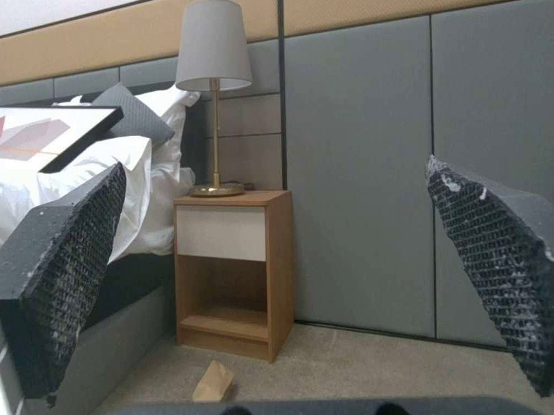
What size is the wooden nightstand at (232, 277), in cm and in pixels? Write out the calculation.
Actual size ~ 47.4 cm
Edges: (175, 279), (293, 275)
Apparent size = sqrt((293 - 175)**2 + (279 - 275)**2) = 118 px
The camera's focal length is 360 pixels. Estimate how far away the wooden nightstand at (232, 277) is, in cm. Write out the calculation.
Distance from the camera = focal length * actual size / apparent size = 360 * 47.4 / 118 = 144.6 cm
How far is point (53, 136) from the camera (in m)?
1.178
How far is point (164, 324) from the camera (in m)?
1.412
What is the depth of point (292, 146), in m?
1.534
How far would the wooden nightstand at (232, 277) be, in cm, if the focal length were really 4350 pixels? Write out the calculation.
Distance from the camera = focal length * actual size / apparent size = 4350 * 47.4 / 118 = 1747.4 cm
